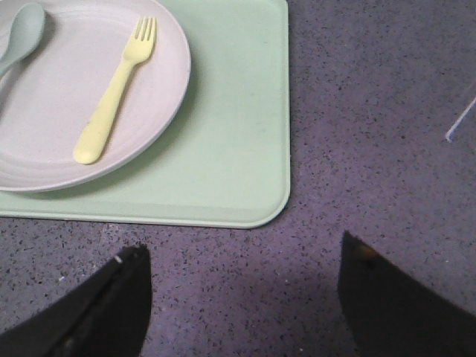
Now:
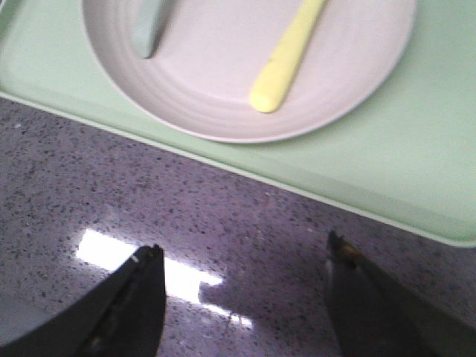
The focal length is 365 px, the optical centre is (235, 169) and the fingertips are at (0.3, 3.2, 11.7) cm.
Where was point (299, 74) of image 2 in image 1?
[115, 130]
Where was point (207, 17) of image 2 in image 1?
[34, 102]
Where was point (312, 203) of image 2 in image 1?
[139, 228]
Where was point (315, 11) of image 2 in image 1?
[123, 81]
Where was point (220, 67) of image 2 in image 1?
[47, 137]
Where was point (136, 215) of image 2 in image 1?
out of view
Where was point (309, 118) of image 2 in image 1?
[121, 158]
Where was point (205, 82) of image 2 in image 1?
[34, 152]
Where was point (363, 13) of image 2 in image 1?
[163, 78]
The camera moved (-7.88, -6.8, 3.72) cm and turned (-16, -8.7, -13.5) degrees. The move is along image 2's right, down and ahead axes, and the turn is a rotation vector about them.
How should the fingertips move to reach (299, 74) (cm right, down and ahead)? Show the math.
Same point in image 1: (115, 130)
Lens distortion: small
Corrected for the turn = (115, 130) rotated by (16, 8.7, 13.5) degrees = (192, 3)
Parallax in x = 192 - 299 = -107 px
Pixels from centre = 192 - 235 = -43 px
Depth = (focal length · move right - pixels from centre · move ahead) / parallax = (365 · (-7.88) - (-43) · 3.72) / (-107) = (-2876.2 - (-159.96)) / (-107) = -2716.24 / (-107) = 25.4 cm
Right of the camera = (x - centre x) · depth / focal length = (299 - 235) · 25.4 / 365 = 4.5 cm
Down from the camera = (y - centre y) · depth / focal length = (74 - 169) · 25.4 / 365 = -6.6 cm
From the fingertips = (right, down, depth) - fingertips = (4.5, -6.6, 25.4) - (0.3, 3.2, 11.7) = (4.2, -9.8, 13.7) cm
Is that point where the fingertips would close? no
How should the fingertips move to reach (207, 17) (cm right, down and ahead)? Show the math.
Same point in image 1: (34, 102)
Lens distortion: small
Corrected for the turn = (34, 102) rotated by (16, 8.7, 13.5) degrees = (117, -45)
Parallax in x = 117 - 207 = -90 px
Pixels from centre = 117 - 235 = -118 px
Depth = (focal length · move right - pixels from centre · move ahead) / parallax = (365 · (-7.88) - (-118) · 3.72) / (-90) = (-2876.2 - (-438.96)) / (-90) = -2437.24 / (-90) = 27.1 cm
Right of the camera = (x - centre x) · depth / focal length = (207 - 235) · 27.1 / 365 = -2.1 cm
Down from the camera = (y - centre y) · depth / focal length = (17 - 169) · 27.1 / 365 = -11.3 cm
From the fingertips = (right, down, depth) - fingertips = (-2.1, -11.3, 27.1) - (0.3, 3.2, 11.7) = (-2.4, -14.5, 15.4) cm
Is that point where the fingertips would close? no
